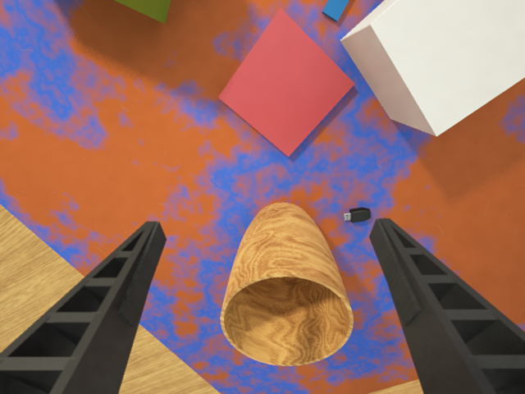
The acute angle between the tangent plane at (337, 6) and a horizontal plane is 0°.
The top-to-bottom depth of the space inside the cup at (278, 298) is 118 mm.
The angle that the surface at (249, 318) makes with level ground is 89°.
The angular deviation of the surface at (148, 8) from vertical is 0°.
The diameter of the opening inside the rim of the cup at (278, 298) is 85 mm.
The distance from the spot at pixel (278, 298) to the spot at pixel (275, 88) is 191 mm.
